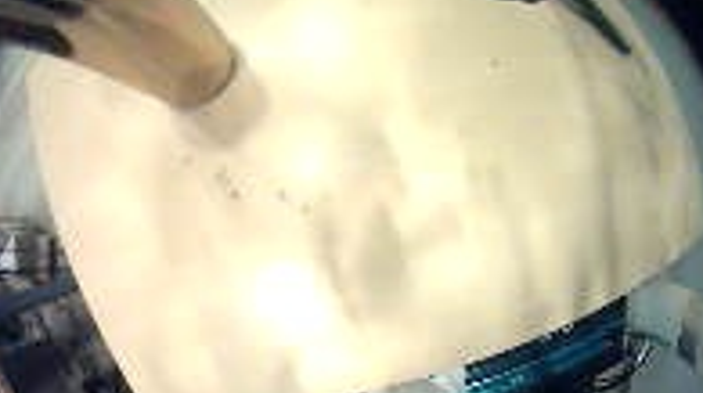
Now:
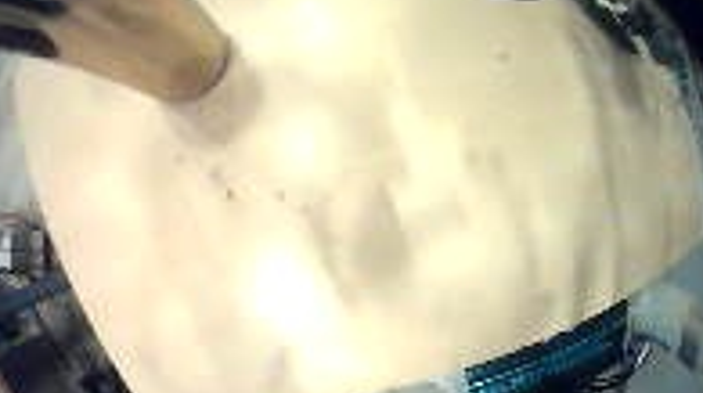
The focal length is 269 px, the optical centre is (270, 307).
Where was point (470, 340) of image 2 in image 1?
[469, 338]
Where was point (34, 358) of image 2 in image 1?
[35, 361]
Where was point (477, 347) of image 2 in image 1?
[476, 345]
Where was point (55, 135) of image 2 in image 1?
[65, 136]
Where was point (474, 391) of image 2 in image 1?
[473, 390]
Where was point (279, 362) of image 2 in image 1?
[279, 361]
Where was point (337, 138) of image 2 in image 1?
[337, 141]
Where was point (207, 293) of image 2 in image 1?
[209, 292]
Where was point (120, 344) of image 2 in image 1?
[122, 343]
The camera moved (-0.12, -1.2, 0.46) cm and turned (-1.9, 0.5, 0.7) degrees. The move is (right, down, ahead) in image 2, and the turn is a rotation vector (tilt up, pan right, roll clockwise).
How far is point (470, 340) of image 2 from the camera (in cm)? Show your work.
Match in image 1: (469, 338)
Lens distortion: too large to triangulate
Depth ≈ 26.1 cm
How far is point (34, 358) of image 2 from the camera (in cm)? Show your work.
Match in image 1: (35, 361)
Lens distortion: too large to triangulate
Depth ≈ 149.7 cm
